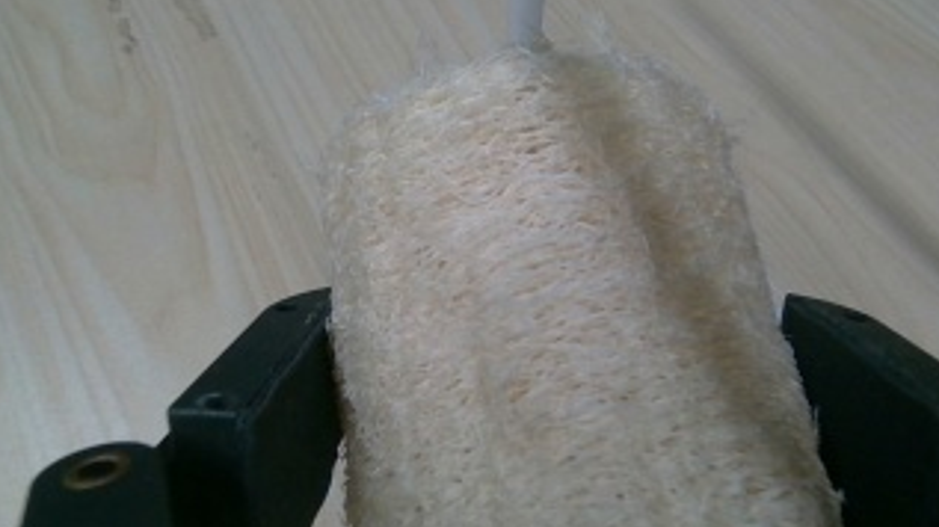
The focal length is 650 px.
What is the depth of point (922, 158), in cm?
20.7
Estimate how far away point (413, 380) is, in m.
0.073
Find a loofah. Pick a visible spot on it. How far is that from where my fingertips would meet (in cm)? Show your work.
Where the fingertips would meet: at (547, 321), depth ≈ 11.2 cm
Loofah: at (567, 374), depth ≈ 6.8 cm
Forward = object depth - fingertip depth = 6.8 - 11.2 = -4.4 cm
Right of the fingertips ≈ -0.1 cm
Down from the fingertips ≈ 0.3 cm
Distance = √(forward² + right² + down²) = √((-4.4)² + (-0.1)² + 0.3²) = 4.4 cm
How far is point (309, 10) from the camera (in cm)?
23.3
